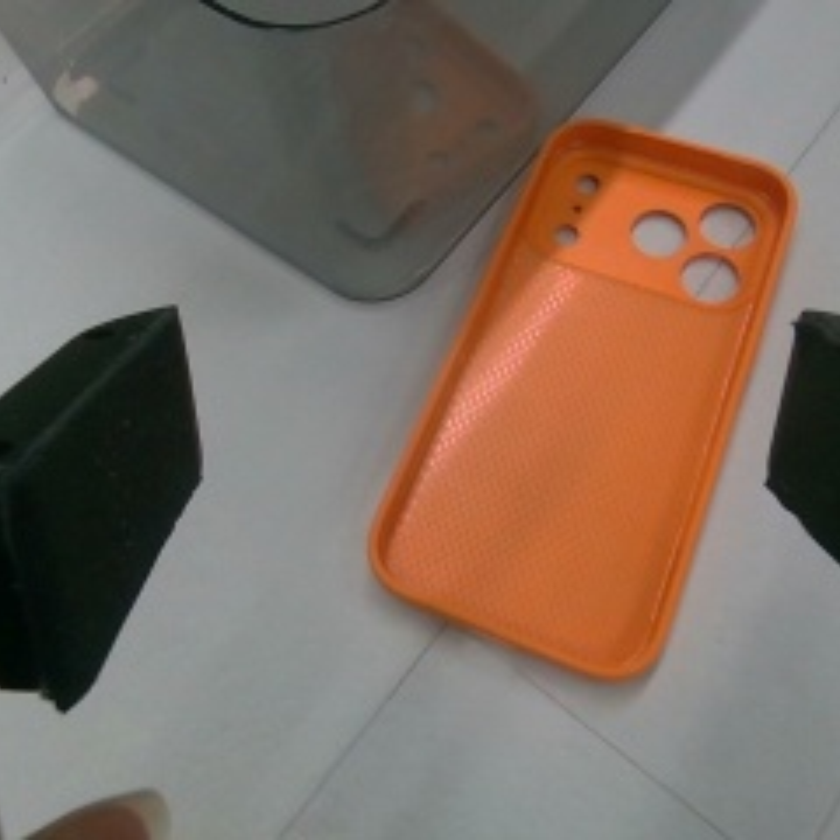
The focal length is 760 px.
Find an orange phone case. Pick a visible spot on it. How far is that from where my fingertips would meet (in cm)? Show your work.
Where the fingertips would meet: at (467, 386), depth: about 10.8 cm
Orange phone case: at (544, 502), depth: about 19.7 cm
Ahead = object depth - fingertip depth = 19.7 - 10.8 = 8.9 cm
Right of the fingertips: about 2.4 cm
Down from the fingertips: about 2.6 cm
Distance = sqrt(ahead^2 + right^2 + down^2) = sqrt(8.9^2 + 2.4^2 + 2.6^2) = 9.6 cm
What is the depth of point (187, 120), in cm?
19.2
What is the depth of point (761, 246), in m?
0.221
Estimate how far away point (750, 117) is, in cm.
24.3
